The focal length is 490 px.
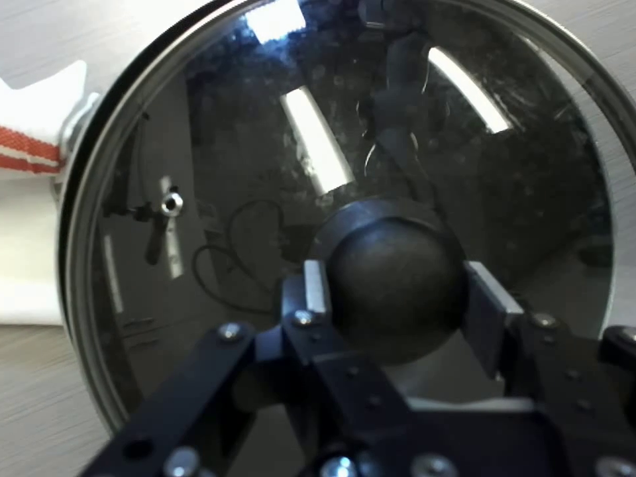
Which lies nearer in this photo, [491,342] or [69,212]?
[491,342]

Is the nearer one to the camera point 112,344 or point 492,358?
point 492,358

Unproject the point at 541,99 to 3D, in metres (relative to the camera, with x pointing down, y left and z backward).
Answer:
(-0.055, -0.089, -0.197)

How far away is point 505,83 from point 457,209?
53 mm

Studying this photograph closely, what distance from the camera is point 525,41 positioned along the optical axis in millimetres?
195

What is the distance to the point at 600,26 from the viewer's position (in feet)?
1.095

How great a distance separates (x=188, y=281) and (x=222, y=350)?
88 millimetres

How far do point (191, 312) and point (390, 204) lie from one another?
9.1 centimetres

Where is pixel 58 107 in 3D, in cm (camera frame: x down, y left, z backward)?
(-6.4, 12.7, -23.4)

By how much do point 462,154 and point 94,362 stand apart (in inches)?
6.57

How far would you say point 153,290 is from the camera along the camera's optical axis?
193 millimetres

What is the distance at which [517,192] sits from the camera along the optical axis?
19.7 cm

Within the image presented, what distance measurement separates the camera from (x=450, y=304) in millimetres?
154

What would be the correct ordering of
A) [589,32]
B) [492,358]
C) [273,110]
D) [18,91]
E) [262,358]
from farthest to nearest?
1. [589,32]
2. [18,91]
3. [273,110]
4. [492,358]
5. [262,358]

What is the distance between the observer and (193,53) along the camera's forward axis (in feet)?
0.600

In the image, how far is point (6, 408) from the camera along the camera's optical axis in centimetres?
28.7

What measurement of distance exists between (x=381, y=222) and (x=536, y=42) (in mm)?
106

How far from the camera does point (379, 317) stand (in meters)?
0.151

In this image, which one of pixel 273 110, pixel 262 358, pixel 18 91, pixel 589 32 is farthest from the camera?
pixel 589 32

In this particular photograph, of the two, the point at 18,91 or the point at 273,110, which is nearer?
the point at 273,110

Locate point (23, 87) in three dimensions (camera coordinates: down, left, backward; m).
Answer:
(-0.089, 0.173, -0.280)

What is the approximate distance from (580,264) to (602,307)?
0.021 metres

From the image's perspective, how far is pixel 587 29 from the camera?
0.333 m
